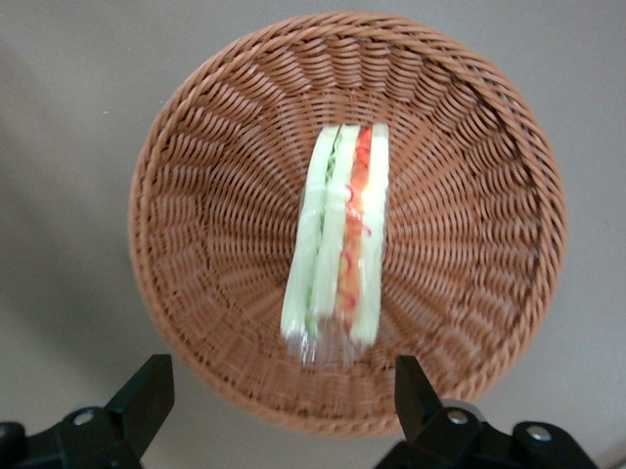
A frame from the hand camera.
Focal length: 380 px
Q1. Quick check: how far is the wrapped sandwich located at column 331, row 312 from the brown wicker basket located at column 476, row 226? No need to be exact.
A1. 6 inches

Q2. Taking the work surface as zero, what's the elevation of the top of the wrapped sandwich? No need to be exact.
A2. 5 inches

